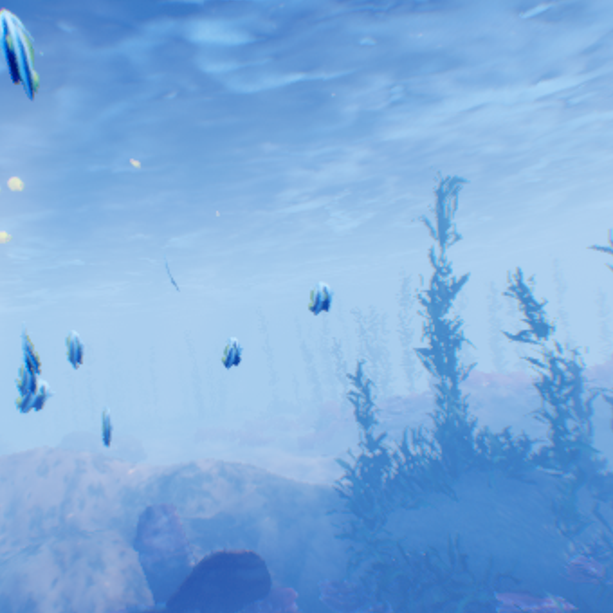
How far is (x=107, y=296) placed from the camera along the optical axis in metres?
56.9

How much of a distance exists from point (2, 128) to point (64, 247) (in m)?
17.2

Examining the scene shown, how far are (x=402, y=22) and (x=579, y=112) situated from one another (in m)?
12.2

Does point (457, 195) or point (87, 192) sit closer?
point (87, 192)

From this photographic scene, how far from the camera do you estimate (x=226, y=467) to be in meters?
15.2

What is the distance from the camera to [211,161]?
21772 mm

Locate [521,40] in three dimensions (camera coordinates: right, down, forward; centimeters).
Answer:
(556, -704, 1675)

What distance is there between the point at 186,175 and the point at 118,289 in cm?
3280

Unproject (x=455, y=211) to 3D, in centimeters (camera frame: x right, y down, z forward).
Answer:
(944, -614, 4030)

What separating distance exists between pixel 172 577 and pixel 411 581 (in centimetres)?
463

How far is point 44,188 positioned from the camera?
70.0 feet

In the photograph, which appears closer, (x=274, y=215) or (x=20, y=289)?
(x=274, y=215)

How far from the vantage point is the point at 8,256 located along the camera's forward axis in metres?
31.9

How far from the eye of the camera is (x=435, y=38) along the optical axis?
51.3 feet

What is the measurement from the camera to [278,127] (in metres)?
19.6

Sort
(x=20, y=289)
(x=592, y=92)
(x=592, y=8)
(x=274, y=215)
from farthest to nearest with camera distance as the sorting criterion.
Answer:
(x=20, y=289) > (x=274, y=215) > (x=592, y=92) > (x=592, y=8)

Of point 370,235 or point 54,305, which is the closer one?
point 370,235

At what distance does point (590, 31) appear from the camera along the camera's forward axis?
1702 centimetres

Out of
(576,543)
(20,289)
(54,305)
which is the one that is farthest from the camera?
(54,305)

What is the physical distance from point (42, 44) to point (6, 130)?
15.7 ft

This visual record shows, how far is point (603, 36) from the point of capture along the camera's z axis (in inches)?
690

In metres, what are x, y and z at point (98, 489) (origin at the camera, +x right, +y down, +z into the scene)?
(-5.80, 5.08, 15.09)

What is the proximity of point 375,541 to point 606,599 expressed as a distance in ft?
13.3
